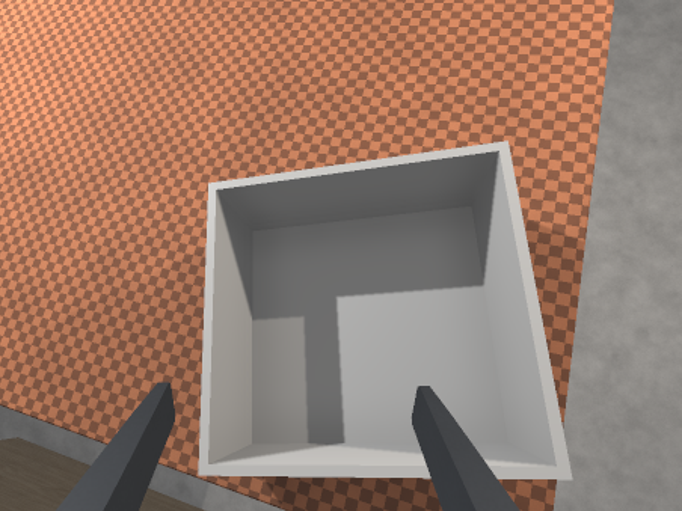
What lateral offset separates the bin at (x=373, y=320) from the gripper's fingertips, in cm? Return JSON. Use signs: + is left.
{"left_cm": -6.4}

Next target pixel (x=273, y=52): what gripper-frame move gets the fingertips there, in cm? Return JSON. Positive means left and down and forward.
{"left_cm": 2.7, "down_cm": -14.2, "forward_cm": 40.3}

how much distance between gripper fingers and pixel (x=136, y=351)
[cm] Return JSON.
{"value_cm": 30.0}

